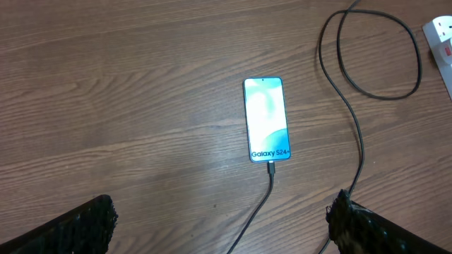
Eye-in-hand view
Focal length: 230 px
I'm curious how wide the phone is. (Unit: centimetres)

7.7 centimetres

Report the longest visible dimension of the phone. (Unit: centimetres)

15.8 centimetres

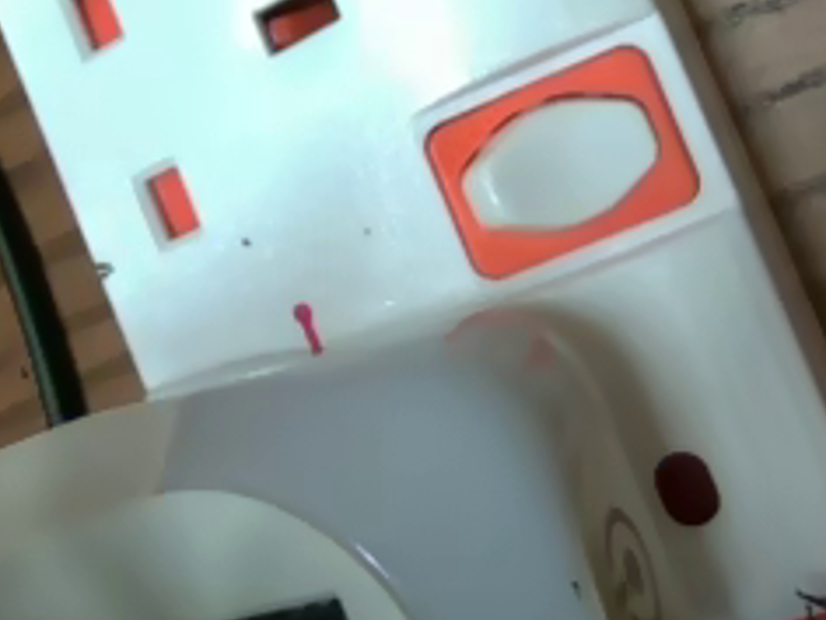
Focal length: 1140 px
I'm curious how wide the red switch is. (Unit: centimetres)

1.5 centimetres

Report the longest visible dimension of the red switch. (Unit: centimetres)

2.1 centimetres

